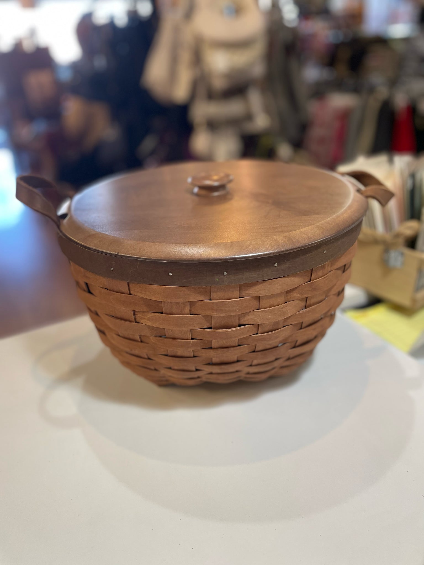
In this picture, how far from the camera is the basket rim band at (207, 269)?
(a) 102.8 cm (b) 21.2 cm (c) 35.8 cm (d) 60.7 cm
(d) 60.7 cm
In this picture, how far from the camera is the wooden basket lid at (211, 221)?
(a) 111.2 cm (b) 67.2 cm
(b) 67.2 cm
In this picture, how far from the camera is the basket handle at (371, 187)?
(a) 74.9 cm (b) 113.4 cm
(a) 74.9 cm
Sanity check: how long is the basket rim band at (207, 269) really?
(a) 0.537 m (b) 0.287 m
(b) 0.287 m
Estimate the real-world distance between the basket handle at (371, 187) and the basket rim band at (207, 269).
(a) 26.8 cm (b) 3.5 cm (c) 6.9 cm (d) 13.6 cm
(a) 26.8 cm
